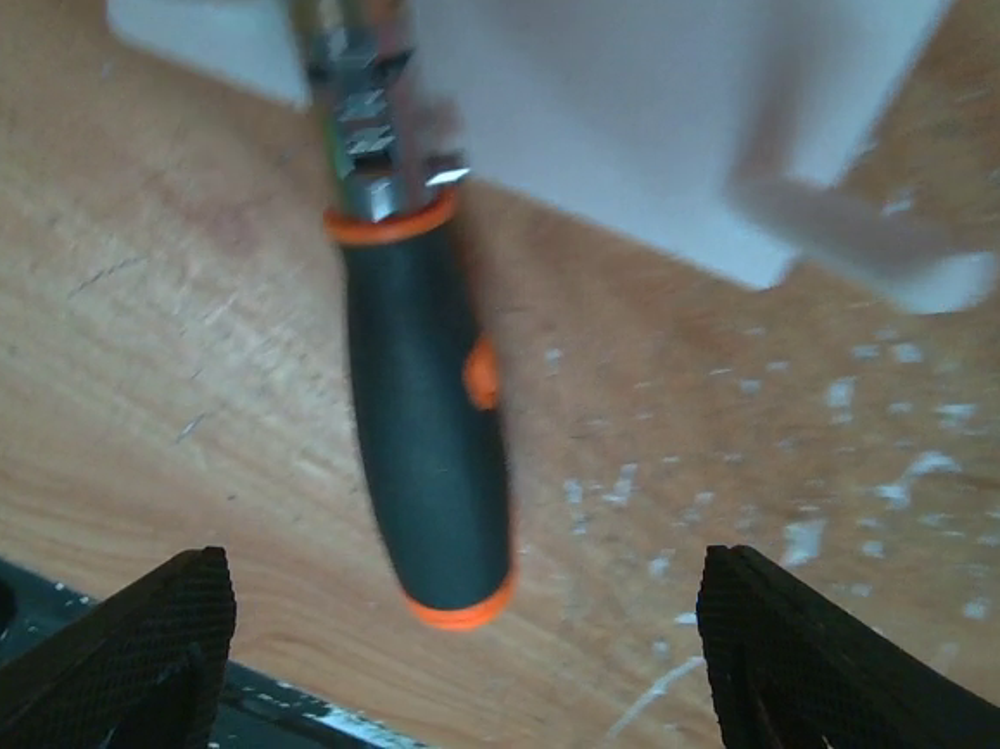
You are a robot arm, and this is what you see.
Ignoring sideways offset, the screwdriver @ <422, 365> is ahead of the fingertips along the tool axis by 0.053 m.
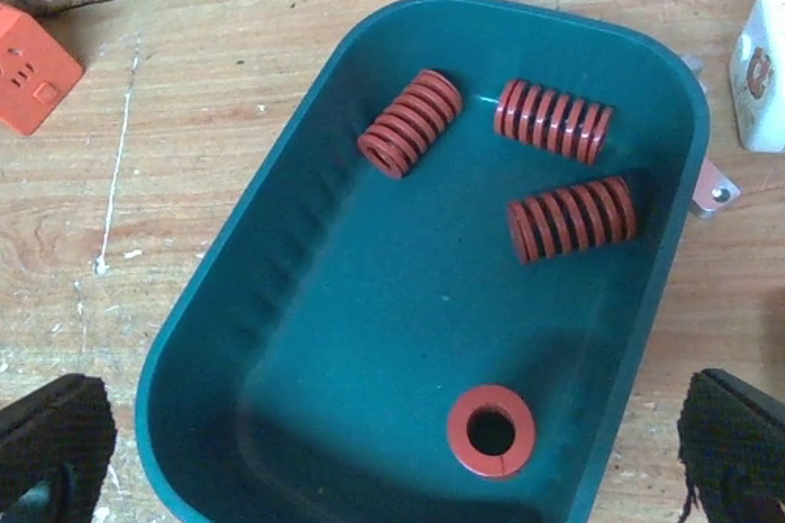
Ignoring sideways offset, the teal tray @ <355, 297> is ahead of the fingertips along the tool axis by 0.166 m.
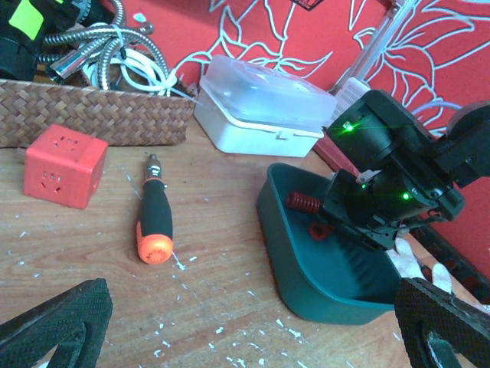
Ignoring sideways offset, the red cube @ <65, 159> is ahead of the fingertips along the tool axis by 0.195 m.
